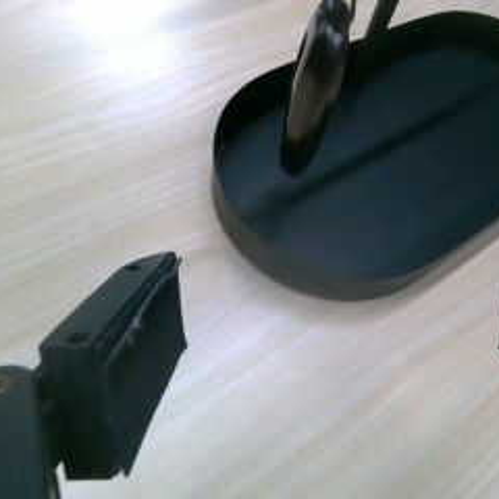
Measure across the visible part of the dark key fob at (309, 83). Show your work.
Actual size: about 2.2 cm
Edges: (292, 79), (340, 91)
Size in pixels = sqrt((340 - 292)^2 + (91 - 79)^2) = 49 px
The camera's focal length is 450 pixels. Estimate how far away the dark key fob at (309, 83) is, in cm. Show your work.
Depth = focal length * actual size / size in pixels = 450 * 2.2 / 49 = 20.2 cm
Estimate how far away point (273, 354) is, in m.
0.224
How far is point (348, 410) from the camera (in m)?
0.219
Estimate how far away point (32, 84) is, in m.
0.275
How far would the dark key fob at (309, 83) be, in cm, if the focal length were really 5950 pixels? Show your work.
Depth = focal length * actual size / size in pixels = 5950 * 2.2 / 49 = 267.1 cm
